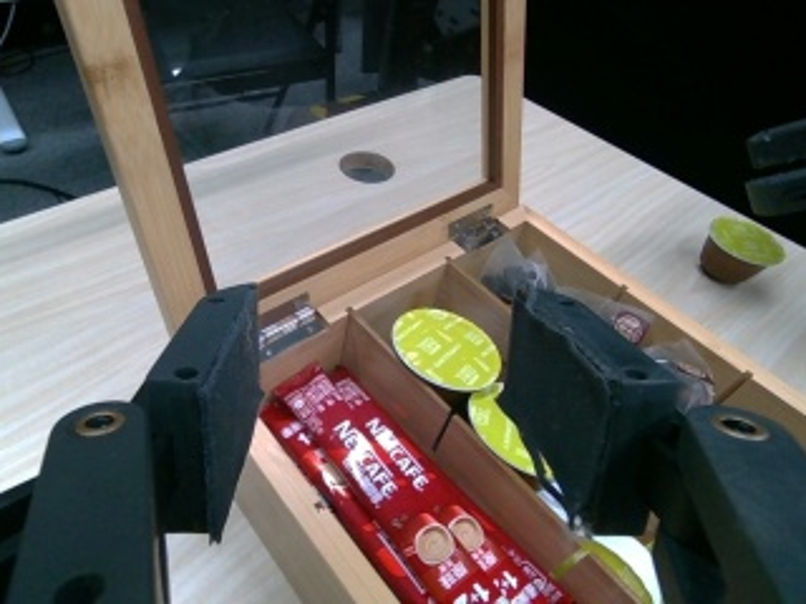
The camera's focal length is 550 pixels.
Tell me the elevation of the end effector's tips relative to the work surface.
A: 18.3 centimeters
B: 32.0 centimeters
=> A
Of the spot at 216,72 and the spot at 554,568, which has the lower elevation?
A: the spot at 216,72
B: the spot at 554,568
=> B
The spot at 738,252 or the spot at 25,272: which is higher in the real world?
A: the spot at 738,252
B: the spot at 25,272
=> A
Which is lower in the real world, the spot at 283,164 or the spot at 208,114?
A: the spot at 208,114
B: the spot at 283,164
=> B
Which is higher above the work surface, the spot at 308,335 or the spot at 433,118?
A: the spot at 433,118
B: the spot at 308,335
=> A
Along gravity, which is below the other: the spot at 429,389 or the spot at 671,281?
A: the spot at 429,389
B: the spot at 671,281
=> B
